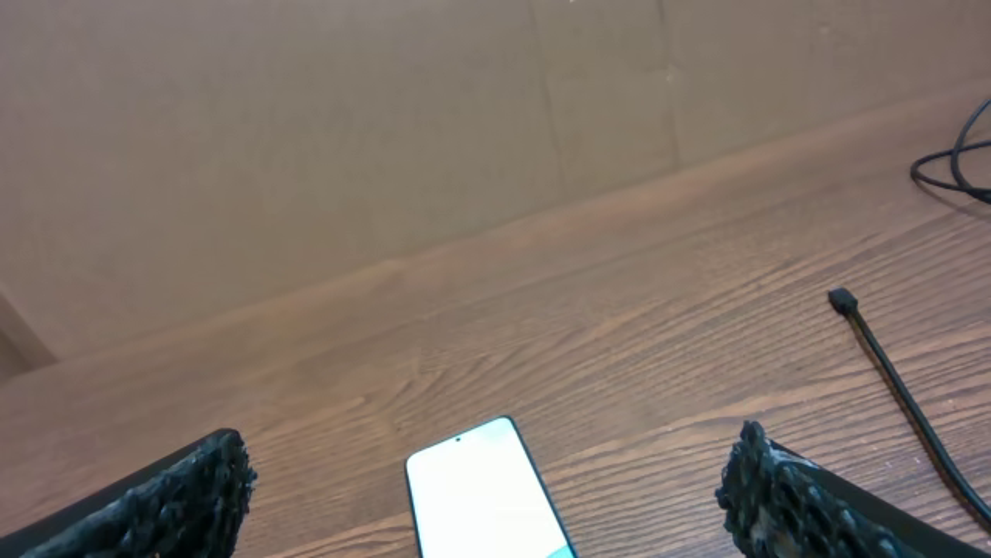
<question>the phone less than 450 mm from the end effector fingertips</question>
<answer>Yes</answer>
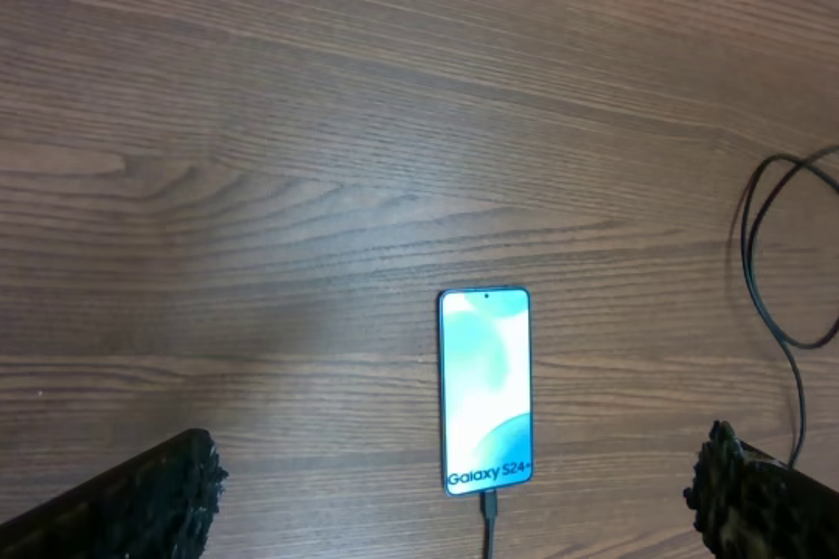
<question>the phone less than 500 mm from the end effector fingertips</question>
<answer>Yes</answer>
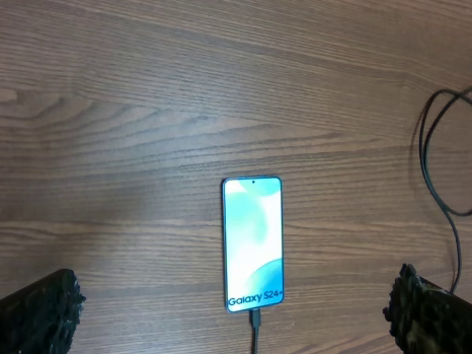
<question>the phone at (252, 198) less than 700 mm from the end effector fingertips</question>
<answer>Yes</answer>
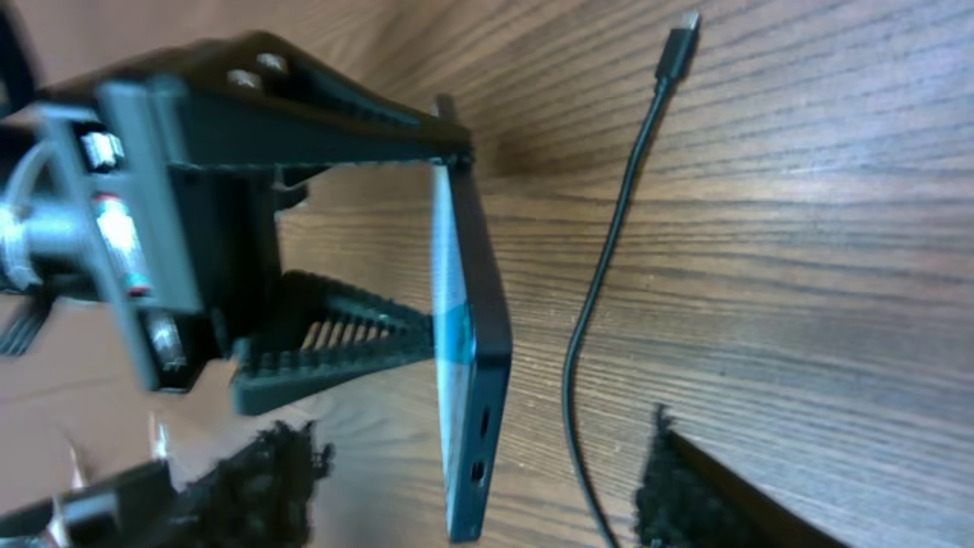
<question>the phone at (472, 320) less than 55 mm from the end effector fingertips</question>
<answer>Yes</answer>
